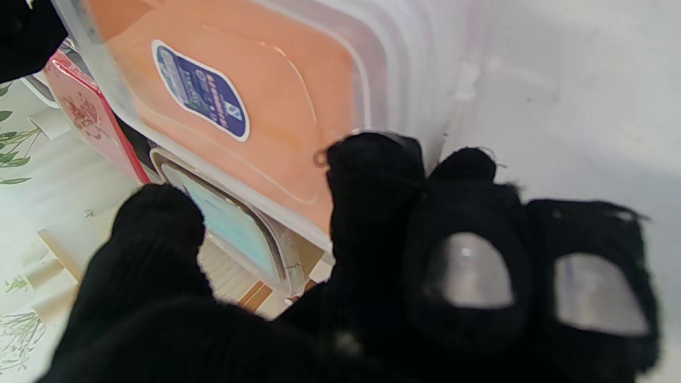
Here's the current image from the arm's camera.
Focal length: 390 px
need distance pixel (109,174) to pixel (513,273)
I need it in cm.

Just about 80.6 cm.

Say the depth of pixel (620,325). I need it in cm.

Looks like 5.8 cm.

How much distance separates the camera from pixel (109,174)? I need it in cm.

Approximately 73.4 cm.

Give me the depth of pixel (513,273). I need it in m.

Maybe 0.063 m.

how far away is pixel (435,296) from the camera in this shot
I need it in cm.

Its depth is about 6.3 cm.

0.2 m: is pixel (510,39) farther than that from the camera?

no

